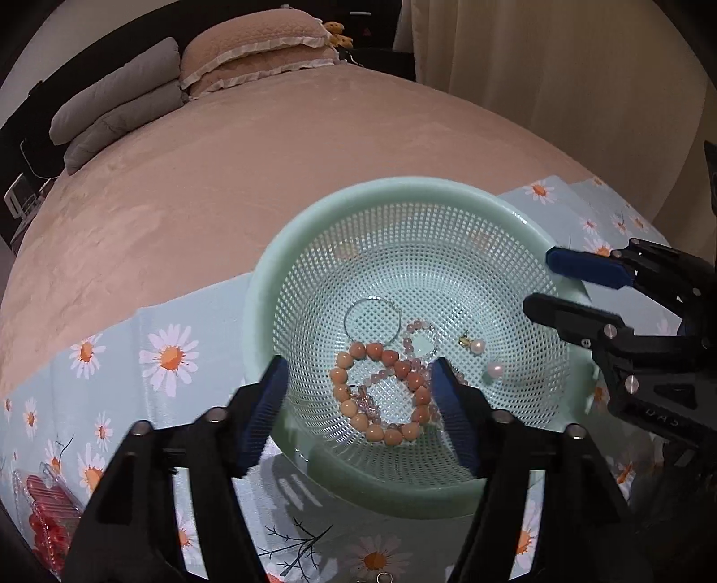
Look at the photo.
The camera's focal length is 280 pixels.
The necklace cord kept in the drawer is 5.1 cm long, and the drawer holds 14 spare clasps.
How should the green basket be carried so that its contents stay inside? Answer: Level and steady
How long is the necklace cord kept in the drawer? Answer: 5.1 cm
For this image, determine the depth of pixel (x=213, y=138). Roughly is fine. Reply in plain English. Answer: The camera is 433 millimetres from pixel (x=213, y=138).
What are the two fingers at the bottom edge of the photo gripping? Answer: Nothing, they are open
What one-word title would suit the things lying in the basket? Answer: Jewellery
